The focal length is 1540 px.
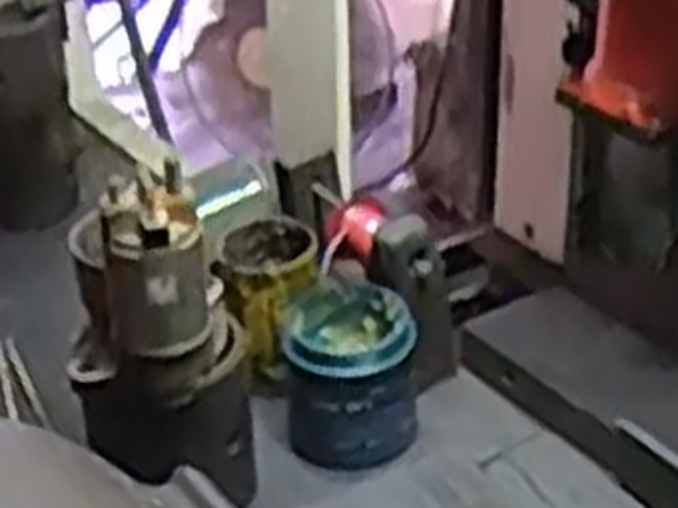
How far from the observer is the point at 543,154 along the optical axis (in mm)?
1810

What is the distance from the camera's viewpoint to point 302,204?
48.47 inches

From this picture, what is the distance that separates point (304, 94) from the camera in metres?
1.82

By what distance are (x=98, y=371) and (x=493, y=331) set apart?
0.65 m

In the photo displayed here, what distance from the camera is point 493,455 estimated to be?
3.626 feet

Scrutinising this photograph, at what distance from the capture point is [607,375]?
152.9 centimetres

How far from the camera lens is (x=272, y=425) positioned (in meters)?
1.19

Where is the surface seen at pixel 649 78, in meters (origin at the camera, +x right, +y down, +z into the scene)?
(0.259, -0.145, 1.301)

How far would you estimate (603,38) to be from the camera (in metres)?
1.34

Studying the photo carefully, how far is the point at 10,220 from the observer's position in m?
1.40

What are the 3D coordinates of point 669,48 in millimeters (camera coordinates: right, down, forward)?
(270, -167, 1278)

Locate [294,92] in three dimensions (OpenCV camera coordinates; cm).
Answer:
(-5.2, -18.8, 182.6)

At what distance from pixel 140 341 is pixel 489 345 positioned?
0.68 meters

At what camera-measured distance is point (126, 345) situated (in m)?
0.93
